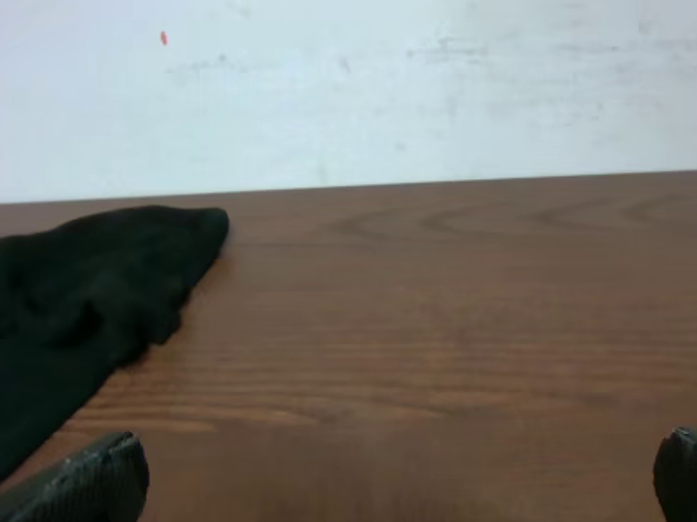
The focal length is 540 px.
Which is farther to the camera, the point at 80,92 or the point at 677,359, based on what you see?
the point at 80,92

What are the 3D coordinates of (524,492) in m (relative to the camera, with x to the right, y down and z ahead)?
(0.091, 0.120, 0.270)

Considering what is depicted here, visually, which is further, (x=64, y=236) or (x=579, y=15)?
(x=579, y=15)

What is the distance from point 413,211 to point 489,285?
5.99 inches

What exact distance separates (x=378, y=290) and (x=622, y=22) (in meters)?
0.379

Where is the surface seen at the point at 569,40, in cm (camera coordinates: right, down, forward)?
(22.8, -22.7, 53.7)

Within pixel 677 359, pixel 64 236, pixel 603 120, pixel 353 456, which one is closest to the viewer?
pixel 353 456

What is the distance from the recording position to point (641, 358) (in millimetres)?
344

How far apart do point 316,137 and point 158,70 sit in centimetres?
17.0

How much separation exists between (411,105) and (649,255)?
284 mm

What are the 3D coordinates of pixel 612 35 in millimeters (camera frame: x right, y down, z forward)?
(273, -233, 532)

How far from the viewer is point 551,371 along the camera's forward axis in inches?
13.46

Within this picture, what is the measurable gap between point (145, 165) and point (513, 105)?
40.9 centimetres

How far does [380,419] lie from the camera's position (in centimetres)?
32.2

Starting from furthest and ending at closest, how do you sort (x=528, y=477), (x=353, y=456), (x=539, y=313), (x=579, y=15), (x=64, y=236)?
(x=579, y=15), (x=64, y=236), (x=539, y=313), (x=353, y=456), (x=528, y=477)

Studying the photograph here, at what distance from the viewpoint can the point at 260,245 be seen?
0.523 meters

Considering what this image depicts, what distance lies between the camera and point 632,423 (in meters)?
0.299

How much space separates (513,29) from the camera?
53.4 cm

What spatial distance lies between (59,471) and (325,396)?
27.1cm

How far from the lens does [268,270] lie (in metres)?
0.482

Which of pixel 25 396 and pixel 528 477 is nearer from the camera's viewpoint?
pixel 528 477

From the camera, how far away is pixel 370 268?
47.2 cm

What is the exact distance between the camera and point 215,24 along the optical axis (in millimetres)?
544
